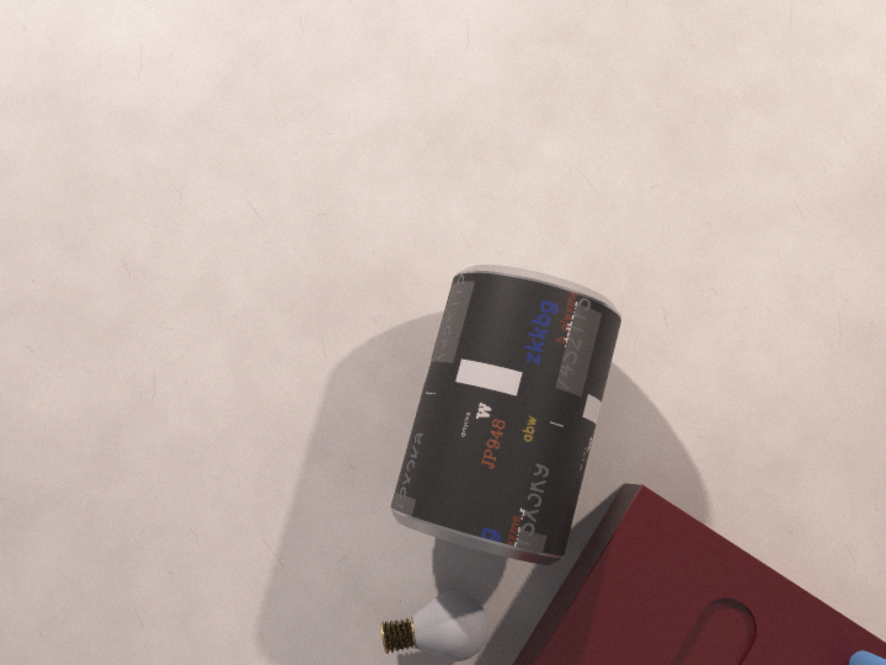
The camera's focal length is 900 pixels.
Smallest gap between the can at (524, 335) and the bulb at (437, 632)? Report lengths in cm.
about 2.3 cm
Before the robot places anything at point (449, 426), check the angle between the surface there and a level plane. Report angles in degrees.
about 36°
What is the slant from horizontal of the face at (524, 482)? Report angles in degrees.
about 17°
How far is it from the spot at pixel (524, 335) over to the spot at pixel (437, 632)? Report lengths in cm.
about 13.2 cm
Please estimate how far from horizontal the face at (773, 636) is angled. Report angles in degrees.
about 0°
